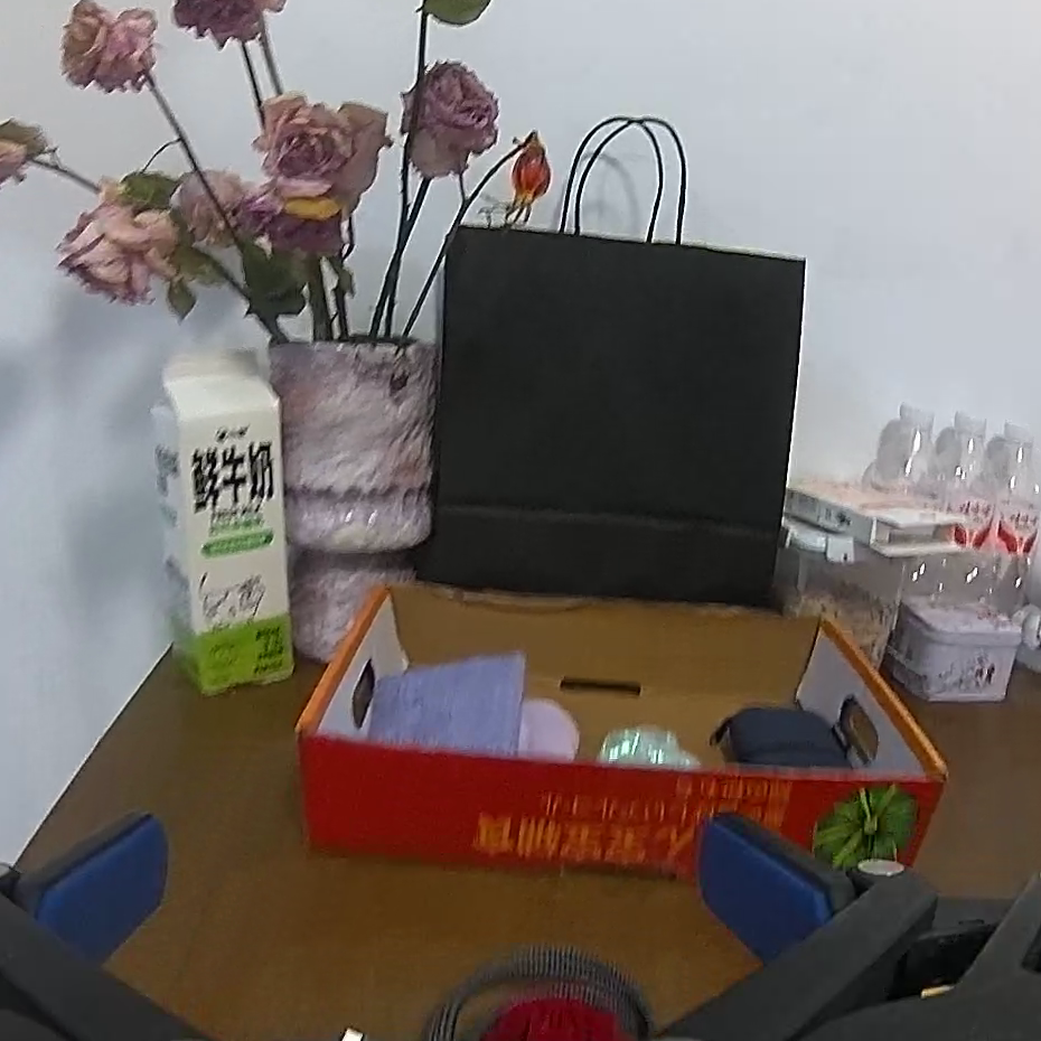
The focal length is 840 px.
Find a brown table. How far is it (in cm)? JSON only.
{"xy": [238, 910], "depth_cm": 36.4}
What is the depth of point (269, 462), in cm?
54.0
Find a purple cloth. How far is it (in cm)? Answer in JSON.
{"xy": [451, 703], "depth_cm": 47.0}
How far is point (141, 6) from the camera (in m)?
0.541
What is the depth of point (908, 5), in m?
0.498
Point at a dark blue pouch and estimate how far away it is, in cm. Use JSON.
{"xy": [781, 739], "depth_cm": 46.9}
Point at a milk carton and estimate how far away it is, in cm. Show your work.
Position in the image: (227, 541)
Edge pixels: (213, 351), (233, 687)
Size in the image = sqrt((233 - 213)^2 + (687 - 351)^2) = 337 px
True size ≈ 23.3 cm
Depth = focal length * true size / size in the image = 840 * 23.3 / 337 = 58.1 cm
